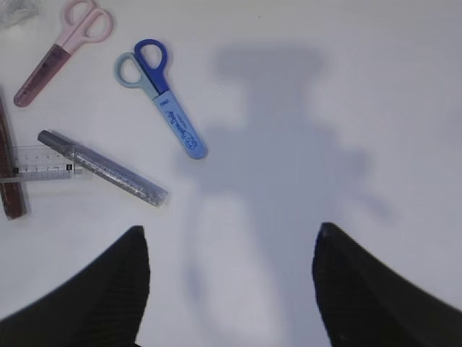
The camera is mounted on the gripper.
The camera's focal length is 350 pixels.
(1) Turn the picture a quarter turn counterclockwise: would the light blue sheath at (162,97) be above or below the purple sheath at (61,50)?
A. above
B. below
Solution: A
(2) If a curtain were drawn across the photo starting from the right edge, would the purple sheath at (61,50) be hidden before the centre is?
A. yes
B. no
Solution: B
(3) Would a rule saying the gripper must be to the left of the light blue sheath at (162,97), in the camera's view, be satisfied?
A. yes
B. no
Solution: B
